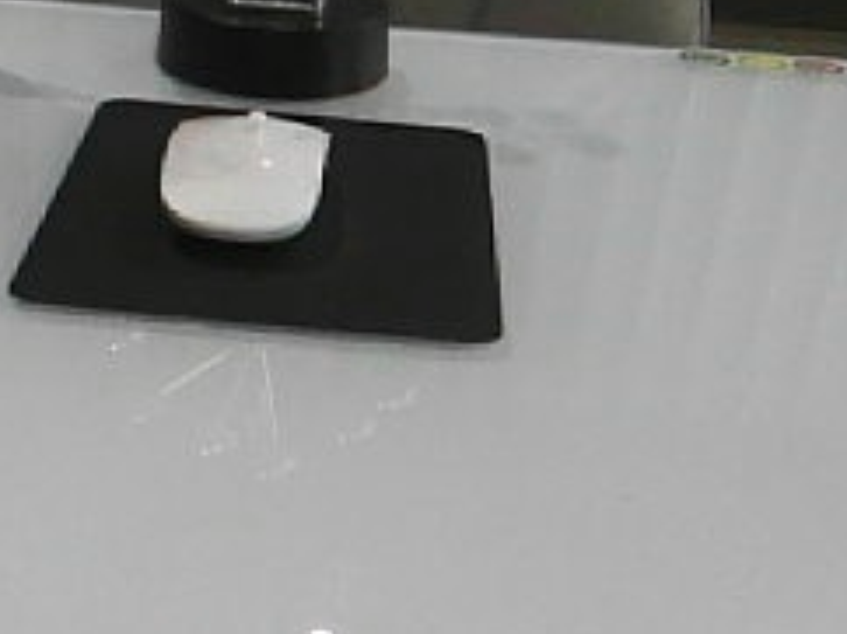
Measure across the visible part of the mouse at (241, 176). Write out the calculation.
Real size ≈ 5.7 cm
Endpoints: (163, 161), (317, 192)
Size in pixels = √((317 − 163)² + (192 − 161)²) = 157 px
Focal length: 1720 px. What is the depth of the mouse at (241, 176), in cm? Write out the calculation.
Distance = focal length × real size / size in pixels = 1720 × 5.7 / 157 = 62.4 cm
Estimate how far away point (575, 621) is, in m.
0.429
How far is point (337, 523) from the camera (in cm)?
46.0
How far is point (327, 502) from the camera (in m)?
0.470
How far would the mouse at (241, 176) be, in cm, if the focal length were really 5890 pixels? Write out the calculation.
Distance = focal length × real size / size in pixels = 5890 × 5.7 / 157 = 213.8 cm
